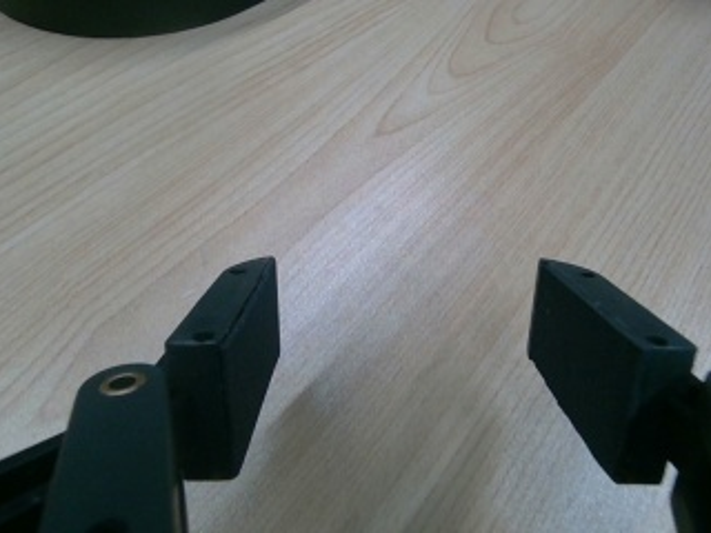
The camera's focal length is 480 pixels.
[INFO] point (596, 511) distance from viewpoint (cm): 10.3
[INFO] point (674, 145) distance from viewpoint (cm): 16.9
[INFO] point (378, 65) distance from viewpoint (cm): 19.1
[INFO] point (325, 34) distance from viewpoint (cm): 20.2
